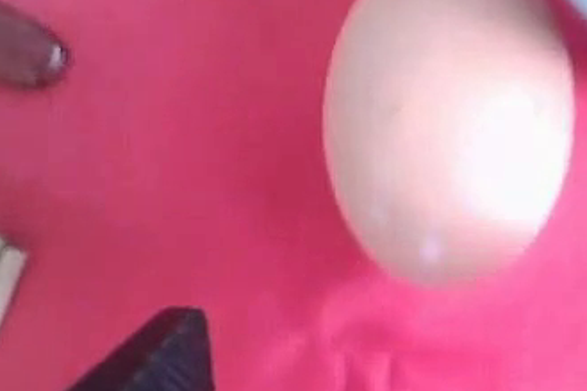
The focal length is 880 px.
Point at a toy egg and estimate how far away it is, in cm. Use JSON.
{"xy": [448, 108], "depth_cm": 13.3}
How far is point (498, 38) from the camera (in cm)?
13.6
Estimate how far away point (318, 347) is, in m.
0.167
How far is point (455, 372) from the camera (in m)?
0.162
